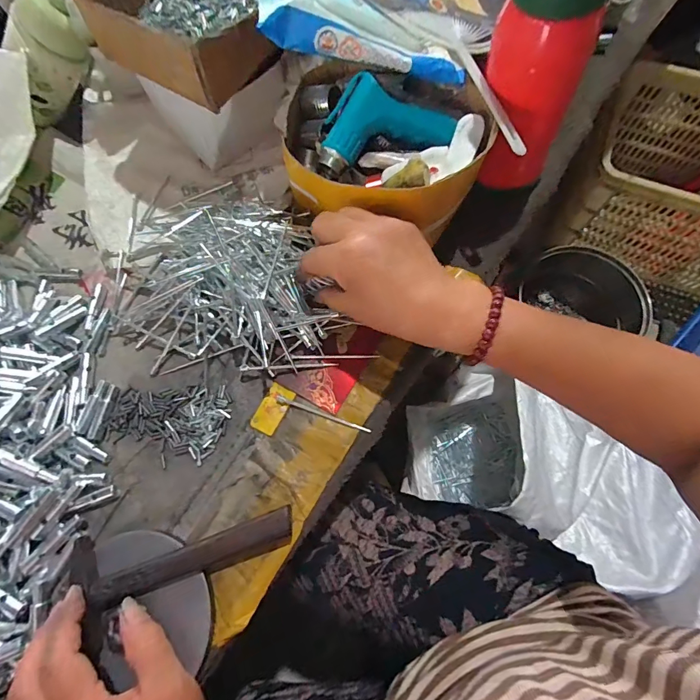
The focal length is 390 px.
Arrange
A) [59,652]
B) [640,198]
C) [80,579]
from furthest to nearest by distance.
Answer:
1. [640,198]
2. [80,579]
3. [59,652]

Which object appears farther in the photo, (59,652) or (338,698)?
(338,698)

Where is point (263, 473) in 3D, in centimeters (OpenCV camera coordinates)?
(-7.4, 10.6, 33.2)

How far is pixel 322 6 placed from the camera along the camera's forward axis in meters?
0.297

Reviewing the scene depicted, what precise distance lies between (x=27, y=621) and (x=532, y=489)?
61.0 centimetres

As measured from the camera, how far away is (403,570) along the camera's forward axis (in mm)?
382

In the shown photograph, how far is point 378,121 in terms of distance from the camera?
1.094 ft

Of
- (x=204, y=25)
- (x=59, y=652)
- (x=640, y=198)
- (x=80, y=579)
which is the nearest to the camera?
(x=59, y=652)

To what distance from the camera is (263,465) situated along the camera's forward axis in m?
0.335

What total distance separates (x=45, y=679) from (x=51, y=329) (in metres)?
0.287

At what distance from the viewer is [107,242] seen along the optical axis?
1.377 feet

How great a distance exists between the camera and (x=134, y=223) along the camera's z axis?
43.9 centimetres

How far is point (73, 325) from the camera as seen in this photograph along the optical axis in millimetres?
392

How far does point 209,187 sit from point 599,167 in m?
0.874

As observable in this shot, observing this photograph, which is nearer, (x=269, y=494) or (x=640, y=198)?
(x=269, y=494)

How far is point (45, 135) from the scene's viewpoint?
46.7cm

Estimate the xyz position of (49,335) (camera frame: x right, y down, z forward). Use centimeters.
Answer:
(-29.7, -1.5, 38.3)

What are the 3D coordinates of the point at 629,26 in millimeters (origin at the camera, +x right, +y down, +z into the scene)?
(372, -431, 516)

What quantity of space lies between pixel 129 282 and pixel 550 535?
0.708 m

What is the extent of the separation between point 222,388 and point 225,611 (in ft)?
0.588

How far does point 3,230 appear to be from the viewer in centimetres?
44.0

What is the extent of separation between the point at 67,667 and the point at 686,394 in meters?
0.435

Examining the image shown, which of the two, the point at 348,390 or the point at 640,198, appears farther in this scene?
the point at 640,198
